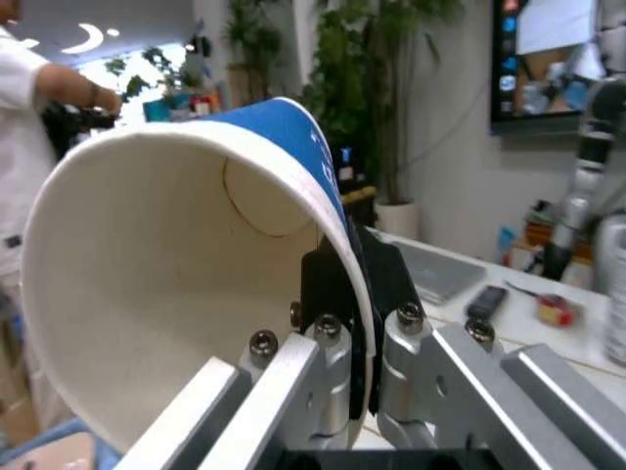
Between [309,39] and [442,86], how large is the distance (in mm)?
1286

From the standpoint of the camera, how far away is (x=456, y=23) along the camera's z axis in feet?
7.790

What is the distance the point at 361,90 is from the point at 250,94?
4.878 feet

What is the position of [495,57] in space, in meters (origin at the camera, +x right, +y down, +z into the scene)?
(1.239, -0.902, 2.123)

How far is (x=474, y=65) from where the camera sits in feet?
7.628

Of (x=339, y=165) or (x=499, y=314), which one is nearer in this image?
(x=499, y=314)

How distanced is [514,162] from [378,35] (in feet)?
4.210

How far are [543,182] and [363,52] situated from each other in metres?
1.537

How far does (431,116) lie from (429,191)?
48.8cm

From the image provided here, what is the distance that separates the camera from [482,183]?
242.5 cm

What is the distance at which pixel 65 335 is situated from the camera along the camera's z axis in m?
0.125

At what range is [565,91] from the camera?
1.860 m

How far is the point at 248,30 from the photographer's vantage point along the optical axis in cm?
353.3

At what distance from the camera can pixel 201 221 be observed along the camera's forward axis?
0.168 m

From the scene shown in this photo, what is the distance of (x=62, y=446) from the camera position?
29.0cm

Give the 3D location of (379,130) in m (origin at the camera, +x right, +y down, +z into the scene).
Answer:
(0.593, -0.694, 2.794)

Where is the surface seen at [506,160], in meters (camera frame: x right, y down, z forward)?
(1.392, -0.406, 2.256)

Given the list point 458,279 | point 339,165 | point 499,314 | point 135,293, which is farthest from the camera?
point 339,165

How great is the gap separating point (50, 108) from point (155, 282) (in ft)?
4.157

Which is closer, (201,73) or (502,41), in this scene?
(502,41)

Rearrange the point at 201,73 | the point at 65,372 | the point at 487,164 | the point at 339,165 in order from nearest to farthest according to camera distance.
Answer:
the point at 65,372 → the point at 339,165 → the point at 487,164 → the point at 201,73

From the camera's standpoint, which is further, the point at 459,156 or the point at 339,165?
the point at 459,156

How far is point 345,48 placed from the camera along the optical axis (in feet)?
8.707
